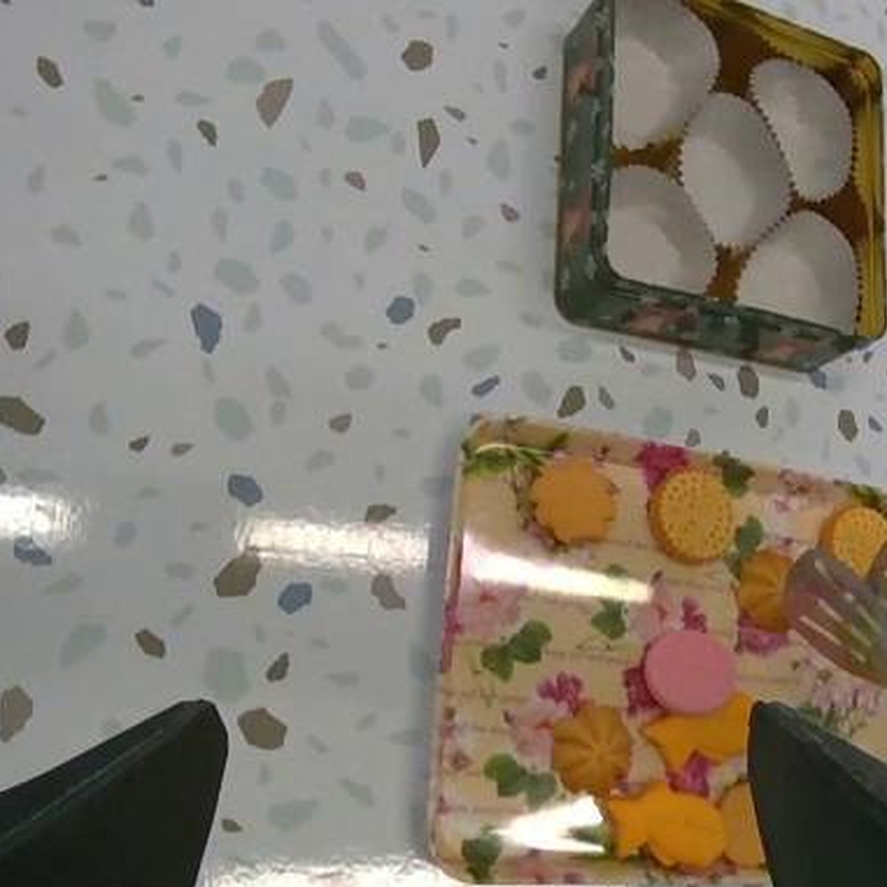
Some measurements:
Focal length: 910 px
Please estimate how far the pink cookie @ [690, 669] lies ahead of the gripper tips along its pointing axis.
6.9 in

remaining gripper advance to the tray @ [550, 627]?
7.3 in

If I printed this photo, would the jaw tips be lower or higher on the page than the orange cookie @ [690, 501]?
Lower

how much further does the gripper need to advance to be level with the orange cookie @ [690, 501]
9.8 in

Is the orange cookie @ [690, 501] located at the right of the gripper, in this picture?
Yes

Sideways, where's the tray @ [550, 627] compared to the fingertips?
Right: 0.7 in

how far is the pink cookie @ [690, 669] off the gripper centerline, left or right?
Right: 3.4 in

